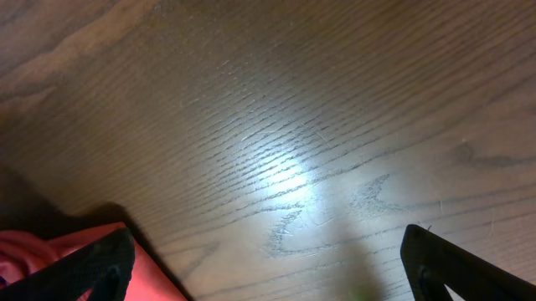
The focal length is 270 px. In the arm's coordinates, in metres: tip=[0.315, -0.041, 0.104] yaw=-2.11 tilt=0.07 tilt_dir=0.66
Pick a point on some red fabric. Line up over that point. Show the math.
Red fabric: at (28, 253)
Where the gripper would land: (276, 134)
Gap right in the picture: about -0.203 m
Gap up in the picture: about -0.098 m
Picture right, in the arm's axes = (cos(yaw), sin(yaw)) = (cos(-2.11), sin(-2.11)) = (-0.513, -0.858)
Picture up, in the arm's axes = (-sin(yaw), cos(yaw)) = (0.858, -0.513)
Move = gap right * picture right + gap up * picture up = -0.203 * (-0.513, -0.858) + (-0.098) * (0.858, -0.513) = (0.020, 0.224) m
Target = tip + move = (0.315, -0.041) + (0.020, 0.224) = (0.335, 0.183) m
Distance to move = sqrt(0.020^2 + 0.224^2) = 0.225 m
Already lined up (within 0.02 m)? 0.225 >= 0.02, so no
